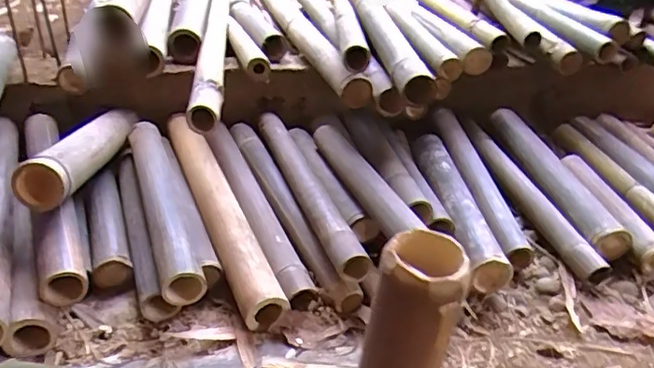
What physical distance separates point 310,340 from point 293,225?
0.710ft

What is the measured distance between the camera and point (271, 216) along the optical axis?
109.1cm

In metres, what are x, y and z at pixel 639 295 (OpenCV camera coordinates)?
(0.579, 0.207, 1.035)

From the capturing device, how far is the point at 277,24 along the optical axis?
1500 mm

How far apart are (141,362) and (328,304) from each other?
1.006 feet

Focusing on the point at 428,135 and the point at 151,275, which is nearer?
the point at 151,275

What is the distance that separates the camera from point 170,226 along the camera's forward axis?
89.1 cm

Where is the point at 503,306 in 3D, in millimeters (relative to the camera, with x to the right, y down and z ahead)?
(312, 218, 990)

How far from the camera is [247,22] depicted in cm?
155.6

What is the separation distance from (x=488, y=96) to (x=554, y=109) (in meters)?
0.17

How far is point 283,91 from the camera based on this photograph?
4.413 ft

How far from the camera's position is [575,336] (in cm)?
94.8

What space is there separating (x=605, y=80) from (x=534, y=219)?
521 mm

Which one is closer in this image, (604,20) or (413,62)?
(413,62)

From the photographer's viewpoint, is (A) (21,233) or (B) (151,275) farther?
(A) (21,233)

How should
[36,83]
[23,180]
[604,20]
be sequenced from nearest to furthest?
[23,180] → [36,83] → [604,20]

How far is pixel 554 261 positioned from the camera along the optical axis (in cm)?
108.5

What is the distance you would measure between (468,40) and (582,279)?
63.4 centimetres

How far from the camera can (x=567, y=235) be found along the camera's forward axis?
1077mm

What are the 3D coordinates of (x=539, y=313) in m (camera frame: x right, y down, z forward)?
(0.374, 0.228, 0.983)

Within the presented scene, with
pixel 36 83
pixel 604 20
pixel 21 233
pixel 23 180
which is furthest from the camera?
pixel 604 20

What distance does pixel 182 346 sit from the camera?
857 millimetres

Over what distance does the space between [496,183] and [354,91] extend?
1.223 ft
